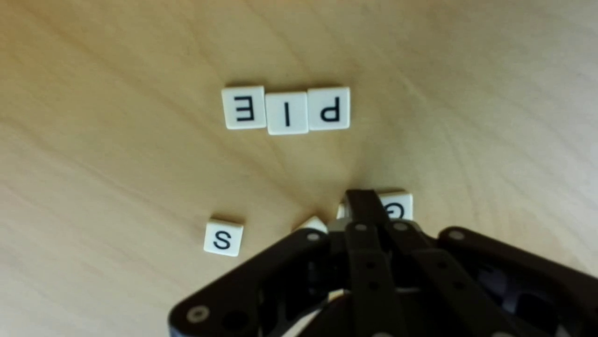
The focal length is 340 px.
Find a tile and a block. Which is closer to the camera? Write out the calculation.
Tile: pixel (223, 232), depth ≈ 17.8 cm
Block: pixel (244, 104), depth ≈ 15.2 cm
Comparison: 15.2 < 17.8
Closer: block
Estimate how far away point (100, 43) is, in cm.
14.6
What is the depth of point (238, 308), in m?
0.088
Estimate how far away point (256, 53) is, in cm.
14.8
